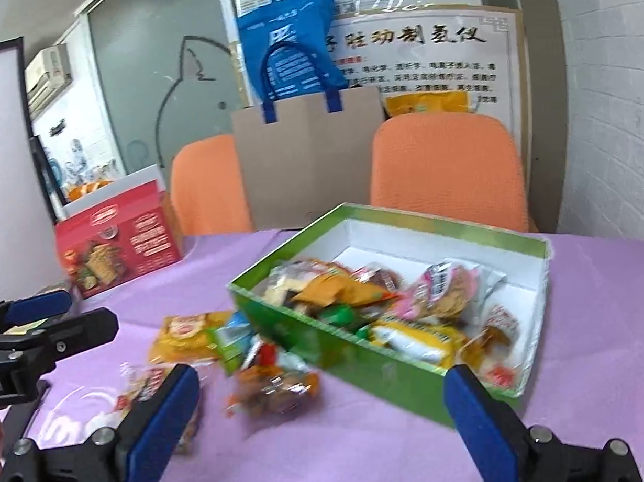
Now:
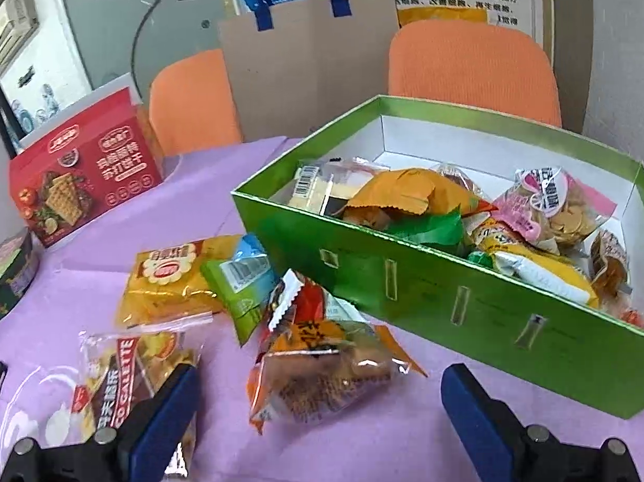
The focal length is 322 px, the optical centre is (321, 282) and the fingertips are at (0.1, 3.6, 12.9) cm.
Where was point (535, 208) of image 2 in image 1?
[418, 296]
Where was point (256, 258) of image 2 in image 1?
[240, 327]
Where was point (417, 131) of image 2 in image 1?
[372, 231]
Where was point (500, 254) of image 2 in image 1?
[378, 329]
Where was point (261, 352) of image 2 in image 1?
[237, 379]
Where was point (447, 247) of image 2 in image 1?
[344, 325]
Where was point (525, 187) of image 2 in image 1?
[420, 279]
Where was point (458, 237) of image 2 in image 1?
[350, 319]
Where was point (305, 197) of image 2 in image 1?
[274, 289]
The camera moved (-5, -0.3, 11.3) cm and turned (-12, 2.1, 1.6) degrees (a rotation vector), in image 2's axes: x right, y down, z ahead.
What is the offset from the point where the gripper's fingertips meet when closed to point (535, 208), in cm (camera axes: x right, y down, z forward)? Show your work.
Same point in image 1: (418, 296)
Lens distortion: too large to triangulate
Depth ~ 16.1 cm
Right of the camera ~ 13.1 cm
Down from the camera ~ -4.5 cm
Offset = (right, down, depth) - fingertips = (13.1, -4.5, 16.1) - (0.1, 3.6, 12.9) = (13.0, -8.1, 3.2) cm
Would the fingertips close on that exact spot? no
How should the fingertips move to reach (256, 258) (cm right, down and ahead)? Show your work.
Same point in image 1: (240, 327)
Lens distortion: too large to triangulate
Depth ~ 18.4 cm
Right of the camera = (x - centre x) * depth / focal length = (256 - 321) * 18.4 / 322 = -3.7 cm
Down from the camera = (y - centre y) * depth / focal length = (258 - 282) * 18.4 / 322 = -1.4 cm
Offset = (right, down, depth) - fingertips = (-3.7, -1.4, 18.4) - (0.1, 3.6, 12.9) = (-3.8, -5.0, 5.5) cm
Would the fingertips close on that exact spot? no
